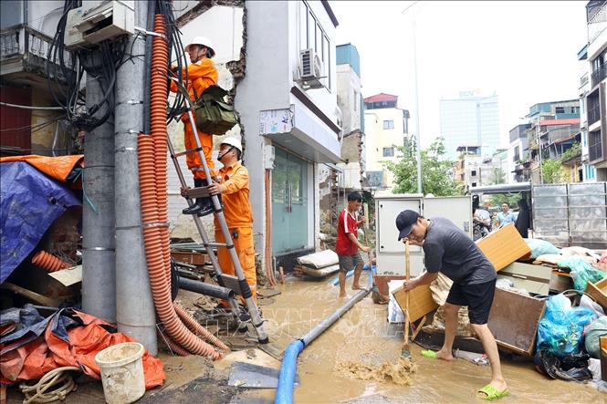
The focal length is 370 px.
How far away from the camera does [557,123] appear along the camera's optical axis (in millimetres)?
43031

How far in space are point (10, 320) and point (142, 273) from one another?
0.97 m

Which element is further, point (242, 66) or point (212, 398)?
point (242, 66)

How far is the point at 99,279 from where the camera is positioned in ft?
11.1

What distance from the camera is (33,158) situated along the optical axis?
3561mm

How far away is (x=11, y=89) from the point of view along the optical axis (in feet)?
33.8

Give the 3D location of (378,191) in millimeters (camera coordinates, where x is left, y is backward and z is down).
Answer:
(-7161, -35875, -961)

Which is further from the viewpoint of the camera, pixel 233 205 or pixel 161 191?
pixel 233 205

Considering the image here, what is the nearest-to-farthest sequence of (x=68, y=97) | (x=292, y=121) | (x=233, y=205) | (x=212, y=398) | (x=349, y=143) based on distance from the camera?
(x=212, y=398)
(x=68, y=97)
(x=233, y=205)
(x=292, y=121)
(x=349, y=143)

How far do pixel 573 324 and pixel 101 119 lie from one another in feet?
16.4

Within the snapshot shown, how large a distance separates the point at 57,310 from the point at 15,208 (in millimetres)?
950

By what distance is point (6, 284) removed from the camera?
132 inches

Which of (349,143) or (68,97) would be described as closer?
(68,97)

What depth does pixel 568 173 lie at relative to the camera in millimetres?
35500

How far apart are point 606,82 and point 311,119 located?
84.8 feet

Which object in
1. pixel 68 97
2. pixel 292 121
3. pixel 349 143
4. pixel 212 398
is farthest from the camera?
pixel 349 143

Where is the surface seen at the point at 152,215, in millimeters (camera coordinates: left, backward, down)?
(1322, -3291, 120)

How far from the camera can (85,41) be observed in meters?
3.32

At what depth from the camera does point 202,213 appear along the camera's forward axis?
13.1 feet

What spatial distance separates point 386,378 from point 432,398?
1.55 ft

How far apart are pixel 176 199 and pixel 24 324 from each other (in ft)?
18.7

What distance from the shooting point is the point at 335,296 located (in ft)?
23.7

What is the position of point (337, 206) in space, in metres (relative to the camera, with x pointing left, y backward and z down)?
(-1.66, -18.47, 0.22)
